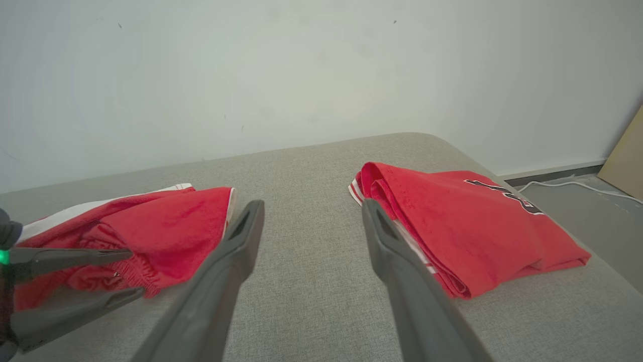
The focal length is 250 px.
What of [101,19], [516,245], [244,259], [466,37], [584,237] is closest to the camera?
[244,259]

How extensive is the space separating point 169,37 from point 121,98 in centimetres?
17.2

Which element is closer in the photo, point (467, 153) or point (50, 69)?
point (50, 69)

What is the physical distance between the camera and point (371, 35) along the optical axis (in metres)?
0.531

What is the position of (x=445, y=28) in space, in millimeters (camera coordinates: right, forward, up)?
(282, 549, 341)

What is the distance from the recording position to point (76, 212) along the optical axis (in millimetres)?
231

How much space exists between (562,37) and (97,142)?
118.0 cm

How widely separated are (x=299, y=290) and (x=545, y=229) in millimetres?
257

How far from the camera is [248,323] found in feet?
0.687

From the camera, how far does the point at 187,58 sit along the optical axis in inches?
19.61

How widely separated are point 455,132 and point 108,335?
805 mm

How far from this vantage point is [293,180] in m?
0.370

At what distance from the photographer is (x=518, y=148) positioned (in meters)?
0.778

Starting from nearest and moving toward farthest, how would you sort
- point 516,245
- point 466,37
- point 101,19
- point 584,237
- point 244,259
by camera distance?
point 244,259, point 516,245, point 101,19, point 466,37, point 584,237

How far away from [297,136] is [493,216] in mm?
473

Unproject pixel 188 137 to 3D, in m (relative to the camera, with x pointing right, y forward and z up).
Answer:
(-0.317, 0.583, 0.099)

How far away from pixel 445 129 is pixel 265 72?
1.659 feet

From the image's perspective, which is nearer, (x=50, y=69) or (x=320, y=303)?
(x=320, y=303)

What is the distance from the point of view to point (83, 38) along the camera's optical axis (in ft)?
1.476

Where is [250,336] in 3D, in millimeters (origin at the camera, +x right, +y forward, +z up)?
(-58, 202, -131)

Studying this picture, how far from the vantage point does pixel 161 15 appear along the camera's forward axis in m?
0.454

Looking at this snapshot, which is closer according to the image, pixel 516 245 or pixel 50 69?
pixel 516 245

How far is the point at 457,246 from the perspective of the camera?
0.224 meters
